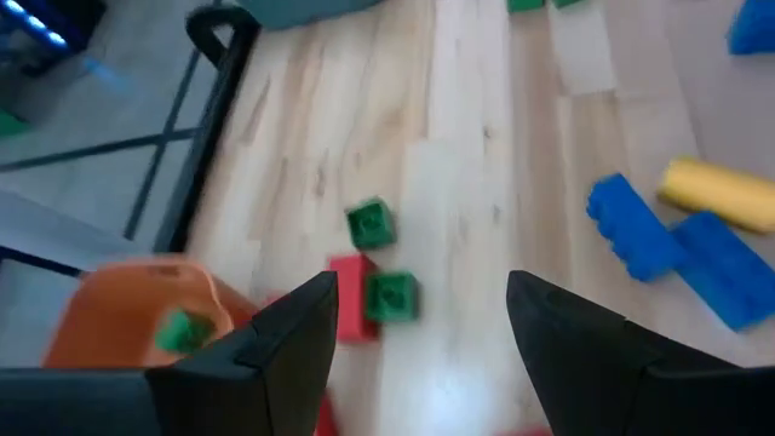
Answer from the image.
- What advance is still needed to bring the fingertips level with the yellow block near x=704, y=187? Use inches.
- The yellow block near x=704, y=187: 5.2 in.
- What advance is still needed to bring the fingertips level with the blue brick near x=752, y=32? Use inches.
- The blue brick near x=752, y=32: 8.3 in.
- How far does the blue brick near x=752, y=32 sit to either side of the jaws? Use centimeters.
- It's 24.7 cm to the right.
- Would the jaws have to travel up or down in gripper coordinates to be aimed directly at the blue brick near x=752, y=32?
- It's up.
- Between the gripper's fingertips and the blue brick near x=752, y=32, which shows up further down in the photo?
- In the photo, the gripper's fingertips appear further down.
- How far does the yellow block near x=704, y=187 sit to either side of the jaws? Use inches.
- It comes to 7.0 in to the right.
